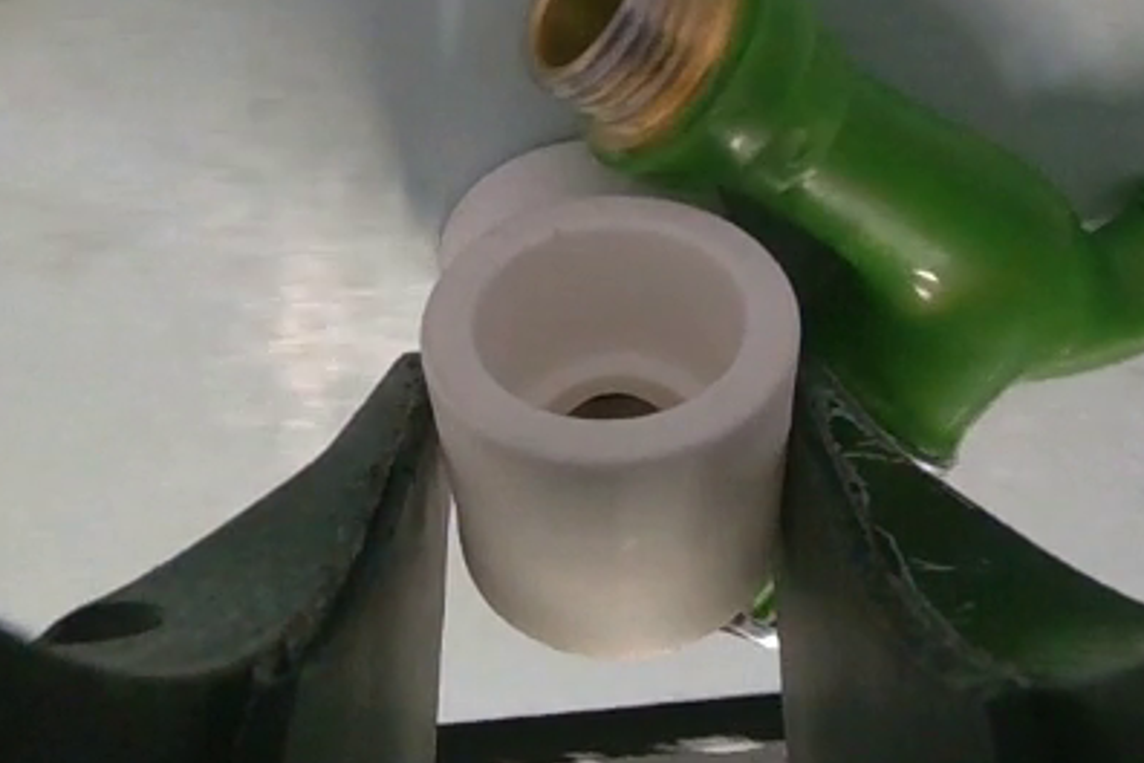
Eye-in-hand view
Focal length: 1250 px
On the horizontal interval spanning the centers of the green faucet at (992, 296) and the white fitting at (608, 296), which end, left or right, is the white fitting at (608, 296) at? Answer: left
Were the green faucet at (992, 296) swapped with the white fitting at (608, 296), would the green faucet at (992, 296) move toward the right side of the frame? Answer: no
